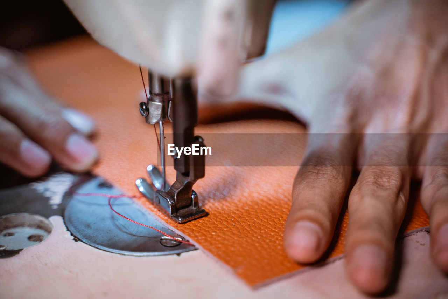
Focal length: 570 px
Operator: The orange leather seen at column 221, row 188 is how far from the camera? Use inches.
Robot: about 8.6 in
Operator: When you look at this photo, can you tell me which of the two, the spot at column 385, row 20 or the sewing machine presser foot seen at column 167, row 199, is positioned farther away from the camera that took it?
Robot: the spot at column 385, row 20
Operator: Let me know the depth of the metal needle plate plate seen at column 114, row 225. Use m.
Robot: about 0.196 m
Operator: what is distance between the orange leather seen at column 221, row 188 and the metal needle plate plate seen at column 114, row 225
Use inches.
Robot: about 1.8 in
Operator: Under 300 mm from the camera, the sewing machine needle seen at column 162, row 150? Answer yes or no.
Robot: yes
